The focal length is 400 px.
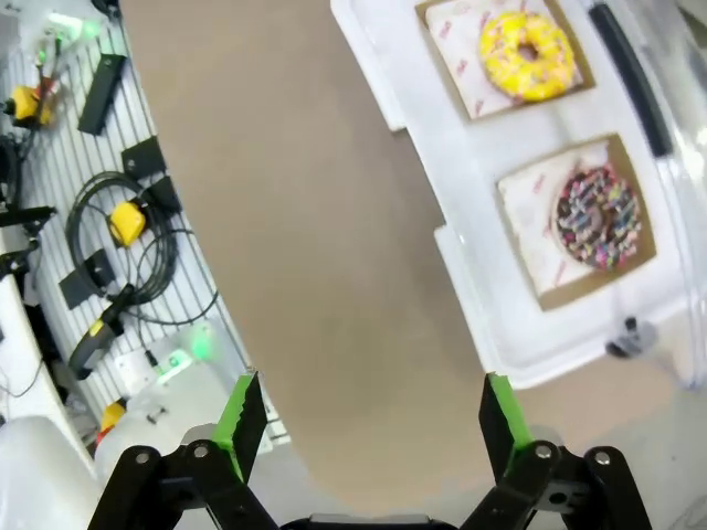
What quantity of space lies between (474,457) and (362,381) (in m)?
0.162

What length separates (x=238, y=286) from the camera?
16.67 inches

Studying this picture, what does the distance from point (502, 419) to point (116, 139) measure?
2.306 feet

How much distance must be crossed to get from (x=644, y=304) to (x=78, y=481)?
0.577m

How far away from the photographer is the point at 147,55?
396mm

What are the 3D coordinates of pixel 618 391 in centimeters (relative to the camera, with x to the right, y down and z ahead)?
(30.5, 13.6, 37.9)

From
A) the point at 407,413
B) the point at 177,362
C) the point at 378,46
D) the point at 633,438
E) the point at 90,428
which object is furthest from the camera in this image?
the point at 633,438

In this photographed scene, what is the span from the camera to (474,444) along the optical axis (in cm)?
41.4

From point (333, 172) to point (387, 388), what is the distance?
0.231 m

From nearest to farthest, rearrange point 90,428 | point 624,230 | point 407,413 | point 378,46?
point 624,230
point 378,46
point 407,413
point 90,428

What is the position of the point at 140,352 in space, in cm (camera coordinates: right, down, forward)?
(-36.4, 13.5, 61.0)

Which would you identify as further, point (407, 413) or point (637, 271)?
point (407, 413)

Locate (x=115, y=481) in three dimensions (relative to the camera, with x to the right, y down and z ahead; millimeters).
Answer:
(-59, 52, 77)

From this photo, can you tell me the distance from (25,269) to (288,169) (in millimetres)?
672

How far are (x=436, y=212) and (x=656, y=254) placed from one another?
0.762 feet

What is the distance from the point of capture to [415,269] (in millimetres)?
392

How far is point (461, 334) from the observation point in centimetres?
39.5

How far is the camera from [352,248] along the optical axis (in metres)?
0.398

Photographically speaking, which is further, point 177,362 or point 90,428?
point 90,428

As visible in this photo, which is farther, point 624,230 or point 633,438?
point 633,438

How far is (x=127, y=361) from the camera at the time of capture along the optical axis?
61.9 centimetres

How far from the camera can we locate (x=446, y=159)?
36.2cm

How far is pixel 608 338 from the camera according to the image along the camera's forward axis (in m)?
0.345
